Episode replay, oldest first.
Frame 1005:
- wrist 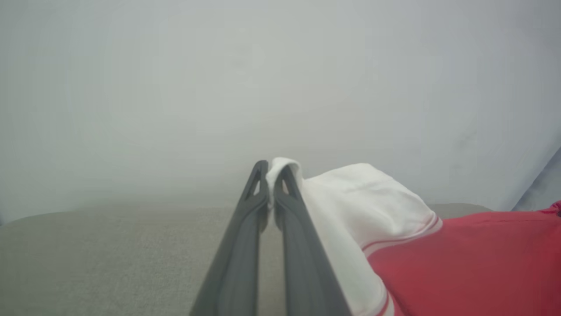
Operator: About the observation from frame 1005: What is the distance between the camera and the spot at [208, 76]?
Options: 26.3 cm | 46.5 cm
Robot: 46.5 cm
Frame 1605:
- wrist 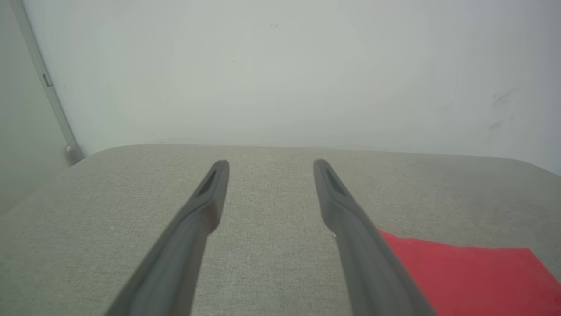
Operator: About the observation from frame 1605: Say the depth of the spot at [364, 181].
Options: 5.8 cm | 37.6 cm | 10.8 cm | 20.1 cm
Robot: 37.6 cm
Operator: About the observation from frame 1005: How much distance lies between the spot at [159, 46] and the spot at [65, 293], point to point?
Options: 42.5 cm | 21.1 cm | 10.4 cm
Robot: 42.5 cm
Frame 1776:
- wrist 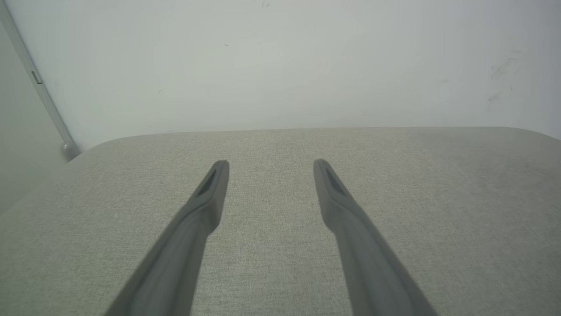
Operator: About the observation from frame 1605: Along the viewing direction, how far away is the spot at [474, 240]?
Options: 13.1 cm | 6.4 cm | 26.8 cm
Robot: 26.8 cm
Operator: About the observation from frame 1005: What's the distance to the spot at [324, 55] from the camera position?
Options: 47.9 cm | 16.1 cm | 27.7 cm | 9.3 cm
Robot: 47.9 cm
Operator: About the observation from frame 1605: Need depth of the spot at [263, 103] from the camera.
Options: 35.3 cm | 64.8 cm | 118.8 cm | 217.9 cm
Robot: 64.8 cm
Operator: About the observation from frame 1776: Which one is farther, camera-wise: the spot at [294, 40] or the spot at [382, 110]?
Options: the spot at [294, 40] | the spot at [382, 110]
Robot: the spot at [382, 110]
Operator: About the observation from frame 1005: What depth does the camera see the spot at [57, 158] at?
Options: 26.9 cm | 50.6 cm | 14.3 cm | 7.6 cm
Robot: 50.6 cm
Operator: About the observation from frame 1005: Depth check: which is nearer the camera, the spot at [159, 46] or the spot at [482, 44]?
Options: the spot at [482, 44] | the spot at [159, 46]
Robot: the spot at [159, 46]
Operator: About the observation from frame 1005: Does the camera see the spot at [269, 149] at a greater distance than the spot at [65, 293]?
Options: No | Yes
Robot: Yes
